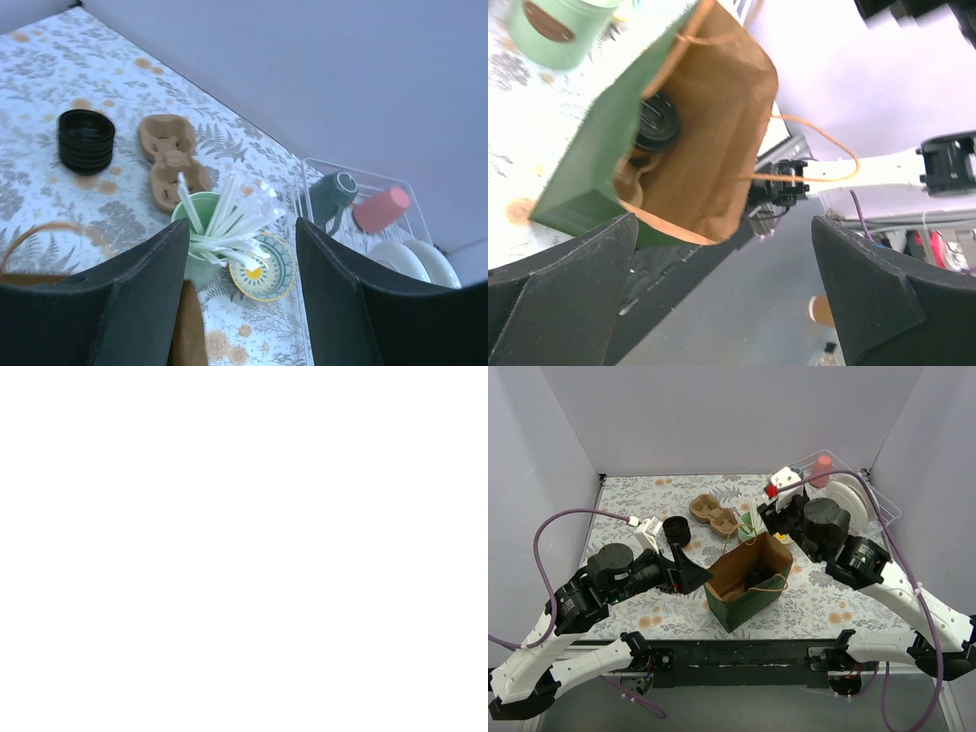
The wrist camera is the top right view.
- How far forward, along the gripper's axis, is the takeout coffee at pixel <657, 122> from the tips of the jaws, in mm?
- 226 mm
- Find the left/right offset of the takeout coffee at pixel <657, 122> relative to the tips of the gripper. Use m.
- 0.088 m left
